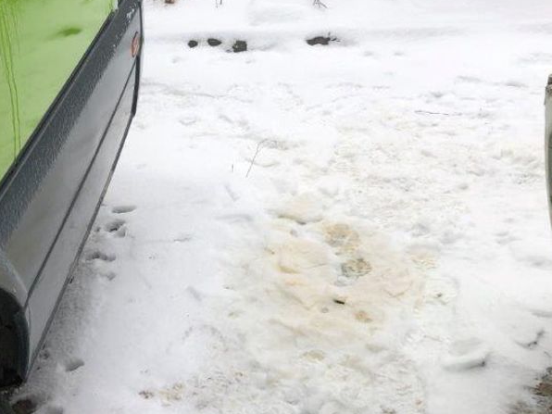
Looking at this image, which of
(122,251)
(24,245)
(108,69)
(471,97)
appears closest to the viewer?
(24,245)

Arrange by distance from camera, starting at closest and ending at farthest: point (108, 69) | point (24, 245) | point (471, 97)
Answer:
point (24, 245)
point (108, 69)
point (471, 97)

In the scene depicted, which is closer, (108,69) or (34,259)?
(34,259)

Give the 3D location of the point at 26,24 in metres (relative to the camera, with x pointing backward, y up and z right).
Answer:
(-1.91, 0.39, -0.54)

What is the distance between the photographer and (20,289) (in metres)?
1.85

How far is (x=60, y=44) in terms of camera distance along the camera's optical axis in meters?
2.18

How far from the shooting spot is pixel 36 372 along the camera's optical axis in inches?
108

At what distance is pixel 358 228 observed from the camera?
140 inches

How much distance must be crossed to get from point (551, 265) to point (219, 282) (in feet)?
3.89

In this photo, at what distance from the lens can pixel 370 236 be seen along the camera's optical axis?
11.5ft

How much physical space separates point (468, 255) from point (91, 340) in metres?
1.43

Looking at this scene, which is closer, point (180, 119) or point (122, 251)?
point (122, 251)

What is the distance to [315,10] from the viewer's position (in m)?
5.95

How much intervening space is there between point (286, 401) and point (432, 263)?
3.11 feet

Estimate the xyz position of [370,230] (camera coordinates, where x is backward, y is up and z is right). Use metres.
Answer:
(-3.55, -0.09, 0.37)

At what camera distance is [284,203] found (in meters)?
3.71

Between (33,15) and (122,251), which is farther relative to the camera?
(122,251)

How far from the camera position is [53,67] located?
2127 millimetres

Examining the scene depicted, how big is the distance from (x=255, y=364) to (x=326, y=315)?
0.37 metres

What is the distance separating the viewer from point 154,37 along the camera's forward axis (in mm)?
5700

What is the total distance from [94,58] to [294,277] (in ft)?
3.77

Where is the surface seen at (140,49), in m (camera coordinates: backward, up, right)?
(-3.22, 0.56, -0.49)

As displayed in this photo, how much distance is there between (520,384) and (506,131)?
1875 millimetres
